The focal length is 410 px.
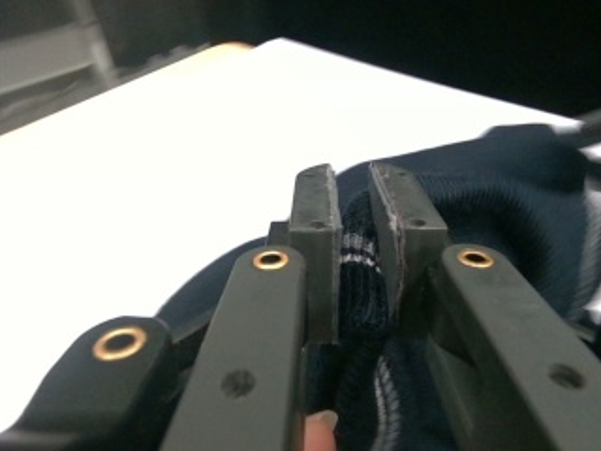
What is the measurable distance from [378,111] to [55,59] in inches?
61.47

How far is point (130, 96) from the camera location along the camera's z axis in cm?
45.7

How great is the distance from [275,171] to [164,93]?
0.20 meters

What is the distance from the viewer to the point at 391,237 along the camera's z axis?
0.09 meters

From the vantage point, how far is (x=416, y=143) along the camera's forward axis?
0.38m

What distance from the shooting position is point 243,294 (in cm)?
6.9

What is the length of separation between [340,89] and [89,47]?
1.52 metres

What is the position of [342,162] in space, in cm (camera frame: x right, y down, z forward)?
(3.8, -5.6, 36.1)

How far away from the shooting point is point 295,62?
1.711ft

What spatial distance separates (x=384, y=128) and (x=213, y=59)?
26.4 centimetres

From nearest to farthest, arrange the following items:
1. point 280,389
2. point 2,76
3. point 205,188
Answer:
point 280,389 → point 205,188 → point 2,76

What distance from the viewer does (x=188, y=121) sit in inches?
16.36

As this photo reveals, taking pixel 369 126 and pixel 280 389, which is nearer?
pixel 280 389

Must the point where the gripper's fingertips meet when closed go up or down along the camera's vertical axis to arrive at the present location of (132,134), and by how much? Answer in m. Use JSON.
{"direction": "up", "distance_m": 0.082}

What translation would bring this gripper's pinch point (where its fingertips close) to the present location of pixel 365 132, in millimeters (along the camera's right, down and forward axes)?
(52, -87, 290)

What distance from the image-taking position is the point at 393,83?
476 millimetres

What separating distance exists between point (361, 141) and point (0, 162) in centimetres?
31.8

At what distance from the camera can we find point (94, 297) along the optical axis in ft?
0.85

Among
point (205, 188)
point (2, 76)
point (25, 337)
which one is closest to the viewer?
point (25, 337)

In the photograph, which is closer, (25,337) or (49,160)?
(25,337)

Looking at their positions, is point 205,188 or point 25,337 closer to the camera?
point 25,337

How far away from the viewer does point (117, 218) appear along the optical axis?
1.020ft

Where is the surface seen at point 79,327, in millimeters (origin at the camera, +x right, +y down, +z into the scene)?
(-127, 59, 244)

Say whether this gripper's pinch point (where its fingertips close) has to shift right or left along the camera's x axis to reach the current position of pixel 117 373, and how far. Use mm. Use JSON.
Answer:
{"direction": "left", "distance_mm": 37}

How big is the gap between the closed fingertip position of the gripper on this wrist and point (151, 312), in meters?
0.18

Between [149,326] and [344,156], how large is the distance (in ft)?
1.04

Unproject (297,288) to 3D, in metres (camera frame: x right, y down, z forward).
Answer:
(0.000, 0.011, 0.071)
